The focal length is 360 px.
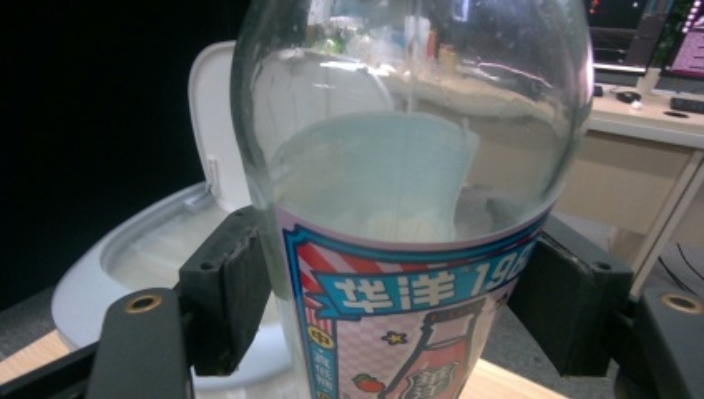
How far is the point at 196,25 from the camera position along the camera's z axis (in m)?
1.141

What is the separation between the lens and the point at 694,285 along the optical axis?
1.529 meters

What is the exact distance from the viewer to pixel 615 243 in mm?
1670

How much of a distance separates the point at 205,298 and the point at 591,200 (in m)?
1.579

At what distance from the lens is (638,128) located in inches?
45.28

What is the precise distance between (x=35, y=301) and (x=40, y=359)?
36.85 inches

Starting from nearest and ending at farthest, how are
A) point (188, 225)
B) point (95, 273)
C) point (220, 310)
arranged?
point (220, 310) → point (95, 273) → point (188, 225)

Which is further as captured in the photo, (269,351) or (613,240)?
(613,240)

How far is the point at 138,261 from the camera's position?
268 mm

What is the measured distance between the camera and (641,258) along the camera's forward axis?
133.2 centimetres

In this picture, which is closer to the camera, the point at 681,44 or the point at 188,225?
the point at 188,225

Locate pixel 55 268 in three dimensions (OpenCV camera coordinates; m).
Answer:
(-0.887, 0.203, 1.075)

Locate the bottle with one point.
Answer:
(415, 208)

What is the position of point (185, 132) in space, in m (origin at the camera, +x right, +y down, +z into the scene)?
(-0.562, -0.233, 1.220)

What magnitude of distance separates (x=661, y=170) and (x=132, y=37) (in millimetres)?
1703

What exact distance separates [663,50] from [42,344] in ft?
6.432

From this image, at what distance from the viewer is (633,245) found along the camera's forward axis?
1407 millimetres

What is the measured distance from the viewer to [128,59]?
1.025 m
